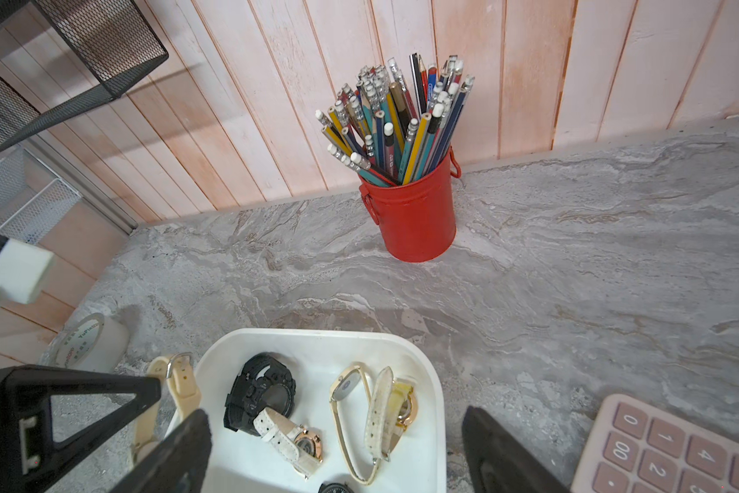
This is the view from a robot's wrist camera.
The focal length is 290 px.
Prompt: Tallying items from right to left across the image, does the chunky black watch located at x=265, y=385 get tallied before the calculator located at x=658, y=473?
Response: No.

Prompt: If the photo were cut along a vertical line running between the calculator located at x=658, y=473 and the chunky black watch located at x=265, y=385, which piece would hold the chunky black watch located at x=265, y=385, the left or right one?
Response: Left.

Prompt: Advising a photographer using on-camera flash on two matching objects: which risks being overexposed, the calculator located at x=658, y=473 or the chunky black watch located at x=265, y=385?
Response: The calculator.

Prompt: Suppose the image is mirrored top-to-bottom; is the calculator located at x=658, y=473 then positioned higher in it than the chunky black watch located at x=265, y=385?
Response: Yes.

